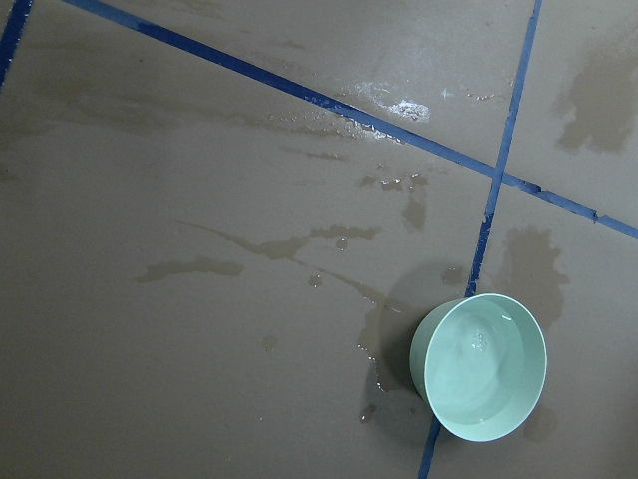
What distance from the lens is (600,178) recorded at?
47.2cm

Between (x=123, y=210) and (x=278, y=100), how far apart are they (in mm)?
143

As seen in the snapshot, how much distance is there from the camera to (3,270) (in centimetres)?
30.3

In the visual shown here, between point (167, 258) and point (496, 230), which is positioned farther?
point (496, 230)

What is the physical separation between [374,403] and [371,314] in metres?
0.075

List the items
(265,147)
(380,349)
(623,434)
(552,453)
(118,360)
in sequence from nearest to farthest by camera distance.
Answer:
1. (118,360)
2. (265,147)
3. (380,349)
4. (552,453)
5. (623,434)

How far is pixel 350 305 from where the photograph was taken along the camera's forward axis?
38.3cm

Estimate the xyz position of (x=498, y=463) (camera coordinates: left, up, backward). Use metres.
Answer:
(-0.167, -0.206, -0.430)

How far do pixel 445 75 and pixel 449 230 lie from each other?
0.451 ft

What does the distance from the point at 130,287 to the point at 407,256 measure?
0.222 m

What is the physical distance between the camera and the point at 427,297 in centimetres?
40.6

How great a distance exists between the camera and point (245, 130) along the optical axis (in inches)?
13.97

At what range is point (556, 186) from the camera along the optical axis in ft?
1.488

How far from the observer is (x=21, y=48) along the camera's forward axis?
1.006 ft

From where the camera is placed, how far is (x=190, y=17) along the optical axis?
34.2 centimetres

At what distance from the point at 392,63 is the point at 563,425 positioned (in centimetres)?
38.3

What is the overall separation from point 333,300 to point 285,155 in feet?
0.404

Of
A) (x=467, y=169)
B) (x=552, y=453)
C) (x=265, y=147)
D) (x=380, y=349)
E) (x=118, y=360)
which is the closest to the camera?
(x=118, y=360)

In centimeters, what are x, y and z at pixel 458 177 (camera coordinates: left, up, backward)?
(-12.5, 5.8, -41.7)

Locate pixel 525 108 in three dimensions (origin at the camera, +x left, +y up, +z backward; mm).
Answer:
(-197, 128, -442)

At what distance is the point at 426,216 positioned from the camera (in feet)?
1.333

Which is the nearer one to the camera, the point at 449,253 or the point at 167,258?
the point at 167,258

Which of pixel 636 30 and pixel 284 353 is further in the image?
pixel 636 30
